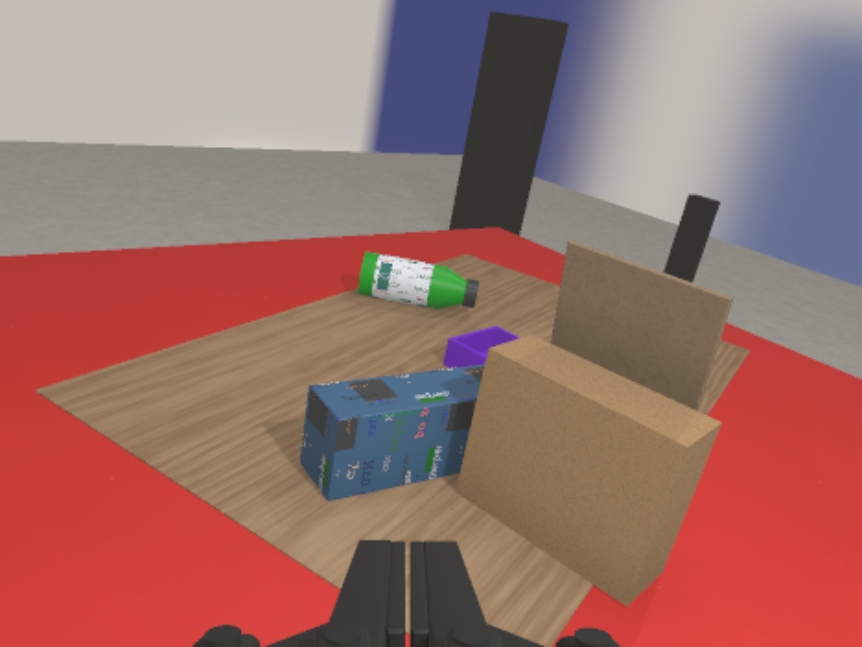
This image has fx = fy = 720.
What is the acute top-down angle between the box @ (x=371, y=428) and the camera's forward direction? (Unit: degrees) 53 deg.
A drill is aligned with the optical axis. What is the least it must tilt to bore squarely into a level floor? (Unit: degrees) 69 deg.
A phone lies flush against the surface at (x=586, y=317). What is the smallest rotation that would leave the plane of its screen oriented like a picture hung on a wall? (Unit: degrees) 10 deg.
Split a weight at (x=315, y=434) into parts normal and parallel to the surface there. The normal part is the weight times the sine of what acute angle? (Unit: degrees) 0 deg.
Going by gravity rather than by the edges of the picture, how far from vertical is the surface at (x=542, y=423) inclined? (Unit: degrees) 0 deg.
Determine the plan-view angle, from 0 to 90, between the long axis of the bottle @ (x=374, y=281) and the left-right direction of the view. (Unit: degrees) 4 deg.
